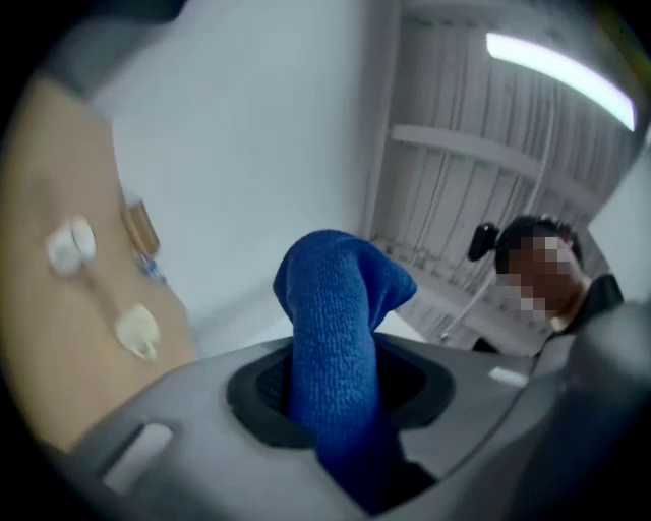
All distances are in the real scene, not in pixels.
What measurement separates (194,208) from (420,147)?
1911 mm

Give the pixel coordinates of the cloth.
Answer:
(336,347)

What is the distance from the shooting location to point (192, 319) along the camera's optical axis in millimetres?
774

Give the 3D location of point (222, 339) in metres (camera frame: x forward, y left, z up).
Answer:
(0.886, 0.773, -0.579)

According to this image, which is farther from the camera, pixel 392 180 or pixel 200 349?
pixel 392 180

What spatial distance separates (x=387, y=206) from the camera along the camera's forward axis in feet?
5.627

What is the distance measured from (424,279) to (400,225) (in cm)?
73.5

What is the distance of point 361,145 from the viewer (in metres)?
1.129

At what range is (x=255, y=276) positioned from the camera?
104.5 centimetres

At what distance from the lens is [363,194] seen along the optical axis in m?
1.496

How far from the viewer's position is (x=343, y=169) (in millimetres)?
1147

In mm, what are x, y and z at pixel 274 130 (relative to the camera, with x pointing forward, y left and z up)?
(663, 306, 697)

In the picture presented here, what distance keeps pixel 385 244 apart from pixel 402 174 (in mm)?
898

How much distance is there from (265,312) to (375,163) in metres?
1.619

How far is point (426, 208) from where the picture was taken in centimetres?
147.2

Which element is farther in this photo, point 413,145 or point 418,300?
point 418,300

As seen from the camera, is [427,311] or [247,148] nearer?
[247,148]

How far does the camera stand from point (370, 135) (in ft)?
3.733
